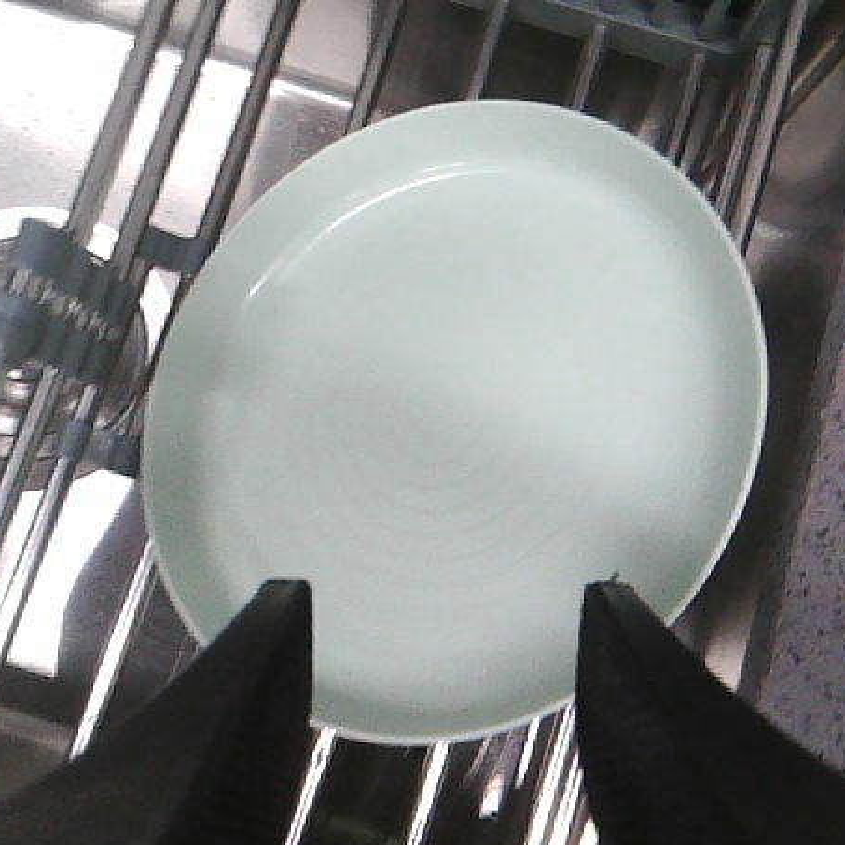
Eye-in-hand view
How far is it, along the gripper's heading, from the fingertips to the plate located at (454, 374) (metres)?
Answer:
0.153 metres
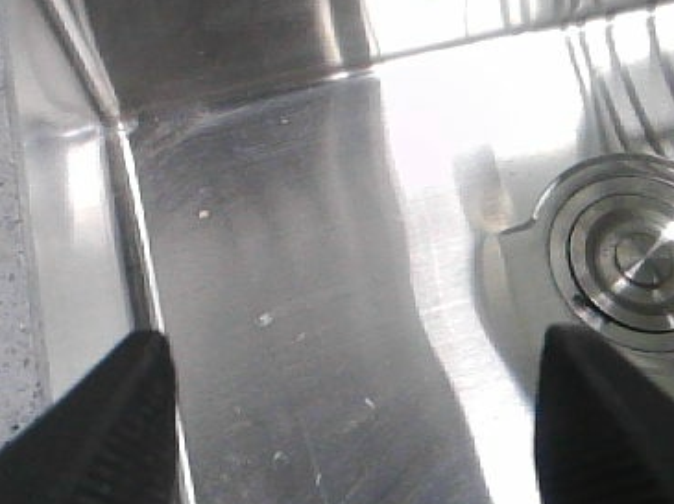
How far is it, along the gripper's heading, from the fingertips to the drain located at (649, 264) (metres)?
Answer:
0.363 metres
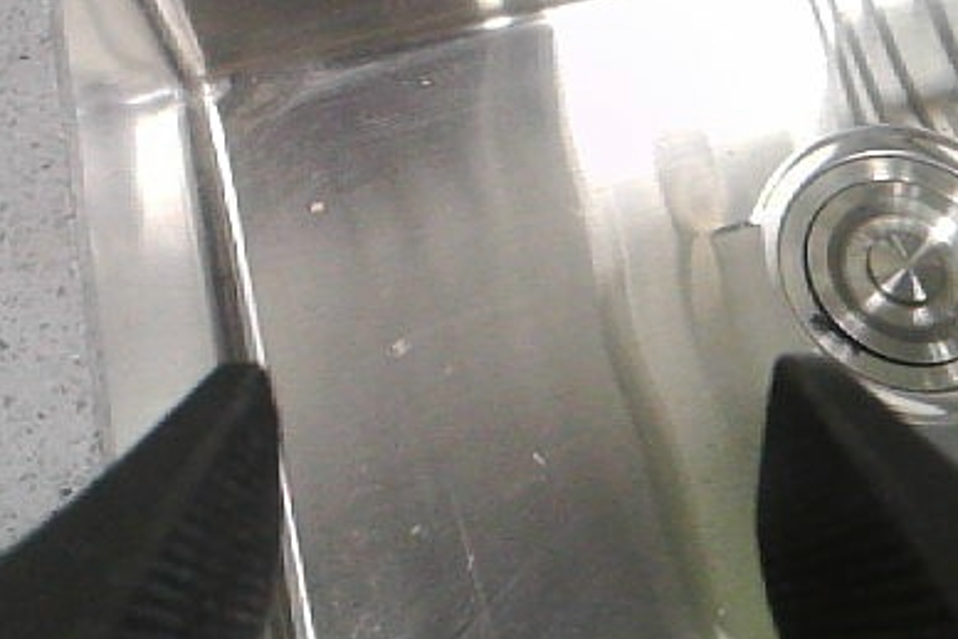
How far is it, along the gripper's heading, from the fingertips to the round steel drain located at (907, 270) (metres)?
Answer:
0.364 metres
